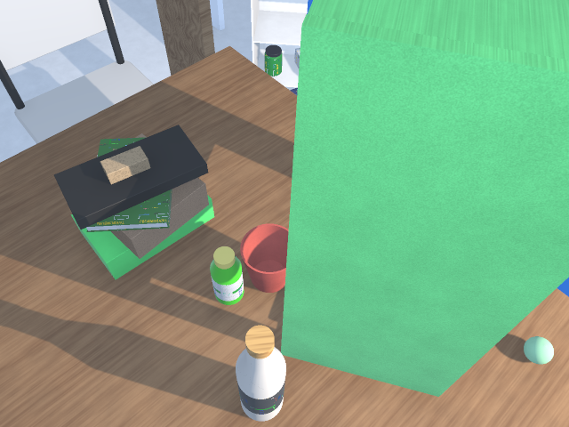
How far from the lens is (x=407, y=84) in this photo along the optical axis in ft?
0.935

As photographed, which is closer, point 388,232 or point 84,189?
point 388,232

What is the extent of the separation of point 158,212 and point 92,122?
397 millimetres

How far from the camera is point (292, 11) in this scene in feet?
6.680

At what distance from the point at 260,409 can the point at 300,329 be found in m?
0.111

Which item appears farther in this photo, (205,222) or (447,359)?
(205,222)

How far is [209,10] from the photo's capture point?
1588mm

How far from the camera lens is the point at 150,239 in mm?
732

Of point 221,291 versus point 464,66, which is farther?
point 221,291

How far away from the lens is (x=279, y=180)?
912 millimetres

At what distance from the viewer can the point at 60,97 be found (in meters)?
1.652

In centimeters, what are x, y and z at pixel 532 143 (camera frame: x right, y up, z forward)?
(15.3, 4.3, 29.5)

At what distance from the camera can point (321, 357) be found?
2.239 ft

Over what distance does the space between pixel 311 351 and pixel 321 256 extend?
260mm

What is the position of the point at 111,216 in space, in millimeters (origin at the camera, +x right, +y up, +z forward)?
(-252, -5, 699)

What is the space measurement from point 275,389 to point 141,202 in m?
0.338

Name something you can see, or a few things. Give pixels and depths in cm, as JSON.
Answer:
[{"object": "bottle", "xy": [260, 374], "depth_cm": 53.0}, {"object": "box", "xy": [134, 189], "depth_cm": 69.9}]

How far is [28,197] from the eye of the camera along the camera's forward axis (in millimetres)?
872
